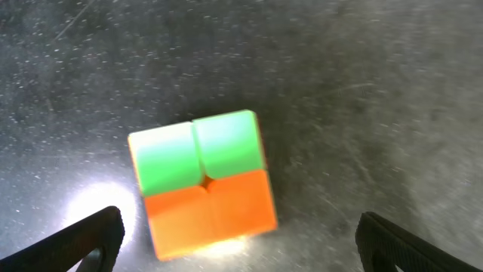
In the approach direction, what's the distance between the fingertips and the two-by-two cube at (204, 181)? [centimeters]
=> 0.5 cm
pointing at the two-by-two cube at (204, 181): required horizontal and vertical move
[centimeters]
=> 1.4 cm to the left, 1.2 cm up
